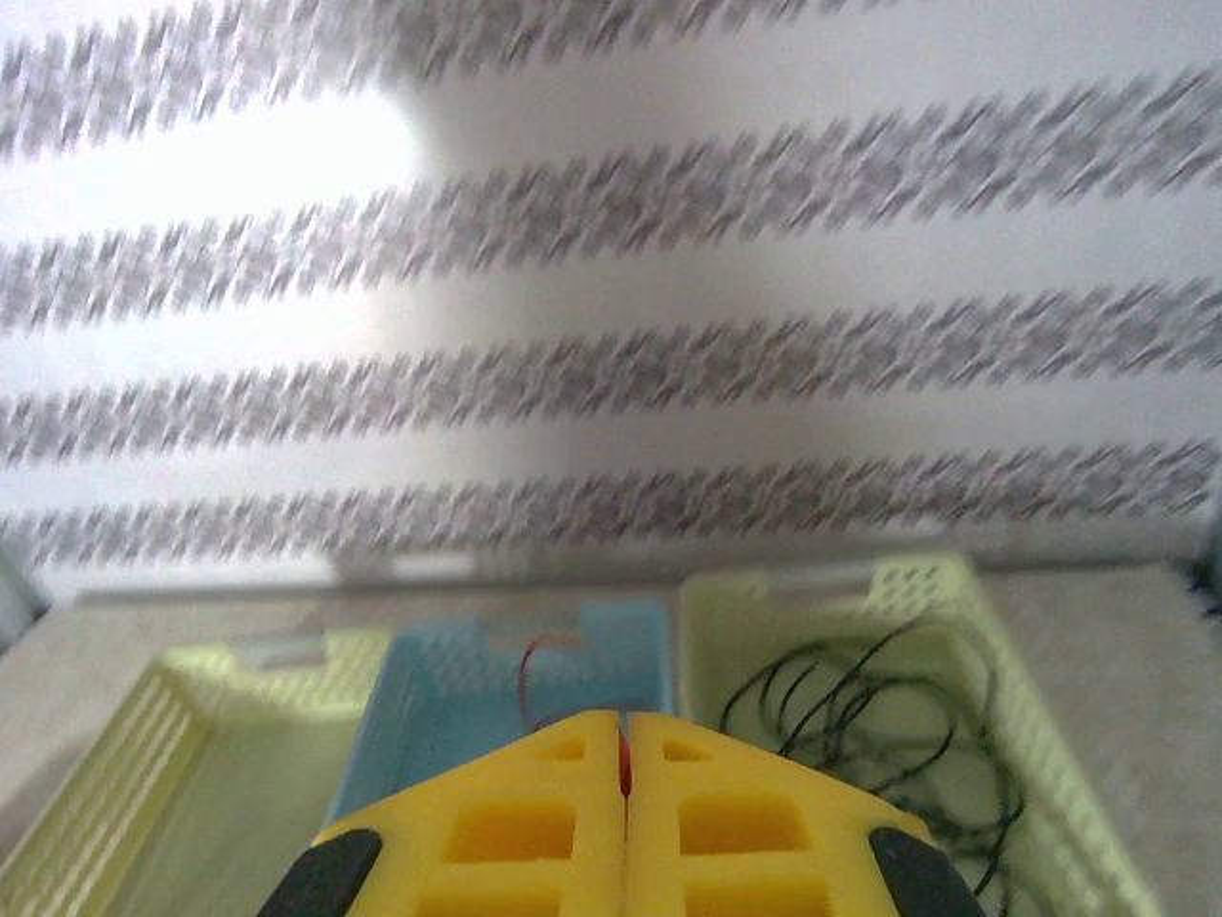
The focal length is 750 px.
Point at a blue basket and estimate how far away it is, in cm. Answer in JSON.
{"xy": [443, 705], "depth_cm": 60.0}
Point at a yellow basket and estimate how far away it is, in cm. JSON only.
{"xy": [205, 784], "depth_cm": 58.5}
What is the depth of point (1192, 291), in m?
0.52
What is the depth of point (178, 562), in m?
0.80
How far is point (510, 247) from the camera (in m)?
0.57
